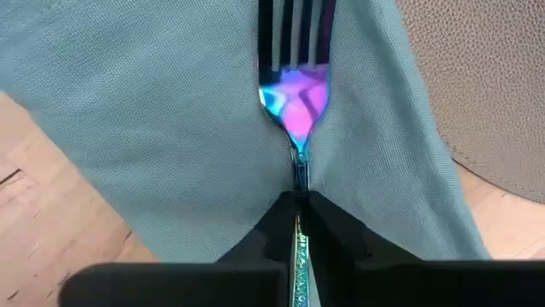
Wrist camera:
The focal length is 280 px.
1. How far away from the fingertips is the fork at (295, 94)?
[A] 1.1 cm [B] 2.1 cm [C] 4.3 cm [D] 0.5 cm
C
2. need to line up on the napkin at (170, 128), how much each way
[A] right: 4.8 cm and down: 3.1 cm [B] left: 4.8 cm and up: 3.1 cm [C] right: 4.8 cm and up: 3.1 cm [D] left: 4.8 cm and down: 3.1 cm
B
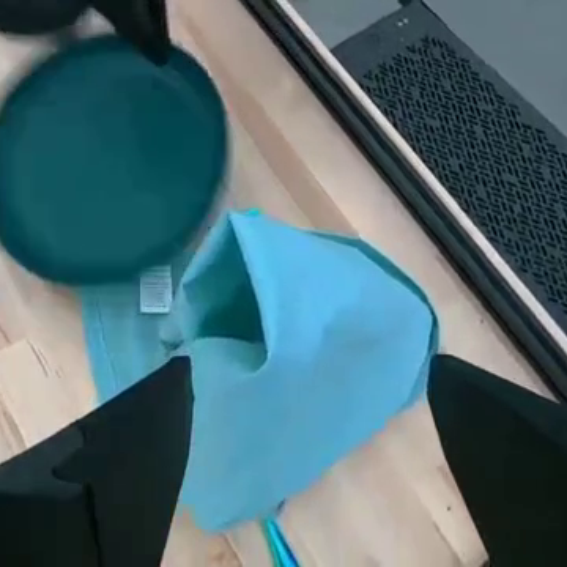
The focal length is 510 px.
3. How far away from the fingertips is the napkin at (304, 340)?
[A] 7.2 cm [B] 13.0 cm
B
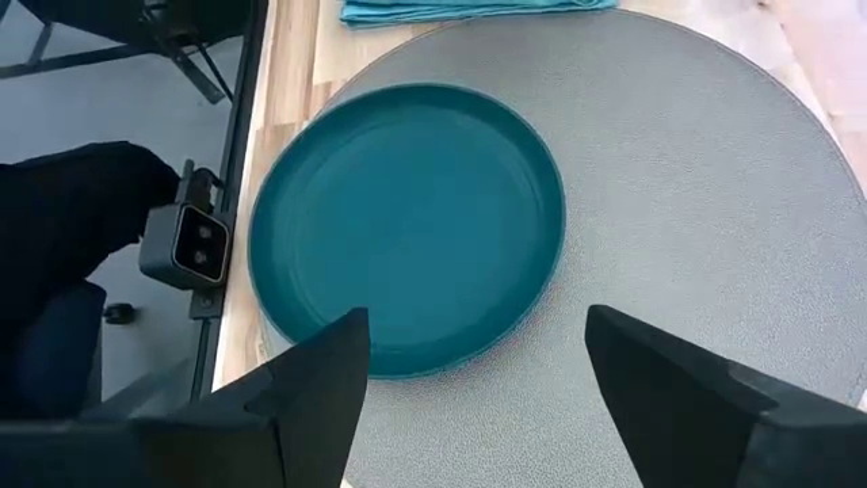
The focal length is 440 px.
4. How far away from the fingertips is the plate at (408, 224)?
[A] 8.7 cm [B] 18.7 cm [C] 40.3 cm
B
